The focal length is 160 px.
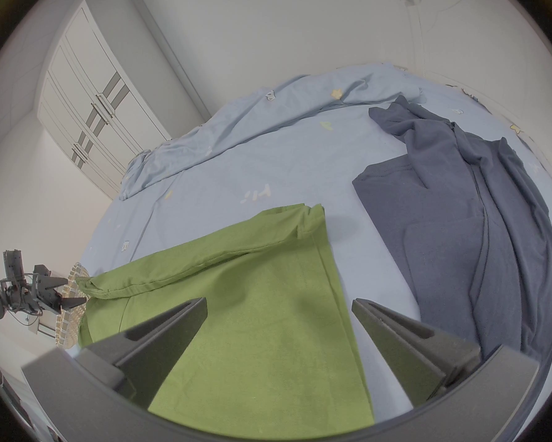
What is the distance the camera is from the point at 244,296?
5.69 inches

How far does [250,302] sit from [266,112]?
44.3cm

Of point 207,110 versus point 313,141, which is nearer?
point 313,141

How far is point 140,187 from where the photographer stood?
1.811 ft

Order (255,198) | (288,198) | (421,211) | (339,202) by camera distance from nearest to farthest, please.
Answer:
(421,211), (339,202), (288,198), (255,198)

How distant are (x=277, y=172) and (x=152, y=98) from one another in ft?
3.983

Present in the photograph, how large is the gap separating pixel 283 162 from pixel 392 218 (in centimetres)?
19.8

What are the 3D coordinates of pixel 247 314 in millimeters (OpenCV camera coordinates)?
(-27, 86, 134)

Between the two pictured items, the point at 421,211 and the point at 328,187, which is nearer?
the point at 421,211

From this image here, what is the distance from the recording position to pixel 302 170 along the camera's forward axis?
245 mm

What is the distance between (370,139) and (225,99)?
1.412 m

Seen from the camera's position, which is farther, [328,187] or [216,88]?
[216,88]

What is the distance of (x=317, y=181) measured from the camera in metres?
0.218

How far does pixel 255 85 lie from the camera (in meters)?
1.044

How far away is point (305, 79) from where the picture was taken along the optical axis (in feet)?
1.362

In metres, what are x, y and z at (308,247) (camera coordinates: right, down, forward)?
(0.032, 0.026, 0.157)

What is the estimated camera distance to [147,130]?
34.06 inches

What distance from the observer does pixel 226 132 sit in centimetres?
41.4

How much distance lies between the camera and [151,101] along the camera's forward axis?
0.740m

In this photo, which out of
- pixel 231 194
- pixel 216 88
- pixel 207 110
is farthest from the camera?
pixel 207 110

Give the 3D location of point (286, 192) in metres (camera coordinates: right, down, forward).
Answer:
(0.015, -0.041, 0.227)

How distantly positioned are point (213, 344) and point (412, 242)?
0.212 metres

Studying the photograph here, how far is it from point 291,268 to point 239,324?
72mm
